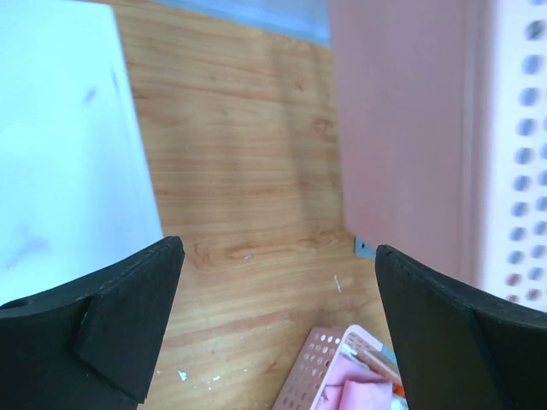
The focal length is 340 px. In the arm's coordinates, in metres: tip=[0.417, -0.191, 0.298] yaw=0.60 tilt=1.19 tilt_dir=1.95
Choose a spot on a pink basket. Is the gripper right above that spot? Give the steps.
Pink basket: pixel (304, 383)
Where the gripper would land: (160, 276)
Gap right in the image ≈ 0.176 m
Gap up in the image ≈ -0.122 m
Image right, in the arm's axes = (cos(yaw), sin(yaw)) = (cos(0.60), sin(0.60)) = (0.825, 0.565)
Image up, in the arm's axes = (-sin(yaw), cos(yaw)) = (-0.565, 0.825)
Move = gap right × image right + gap up × image up = 0.176 × (0.825, 0.565) + (-0.122) × (-0.565, 0.825) = (0.214, -0.001) m
Goal = tip + move = (0.417, -0.191) + (0.214, -0.001) = (0.631, -0.192) m
Length of the move = √(0.214² + (-0.001)²) = 0.214 m
Lined up (within 0.02 m)? 0.214 ≥ 0.02, so no
